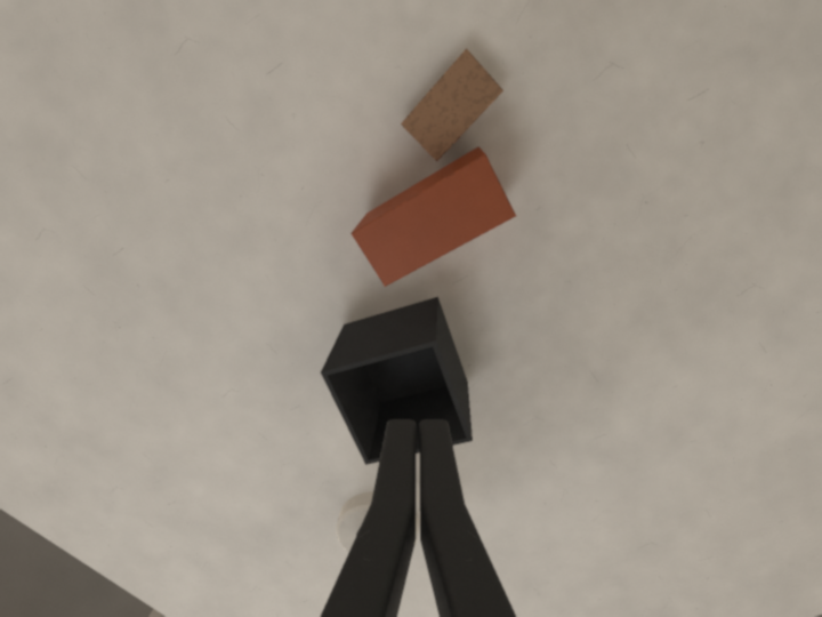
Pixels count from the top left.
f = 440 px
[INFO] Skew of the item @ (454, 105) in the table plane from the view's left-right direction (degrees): 46°
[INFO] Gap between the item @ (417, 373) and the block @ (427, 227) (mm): 44 mm
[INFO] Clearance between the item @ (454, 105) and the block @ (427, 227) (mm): 8 mm
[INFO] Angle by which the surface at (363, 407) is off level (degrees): 90°
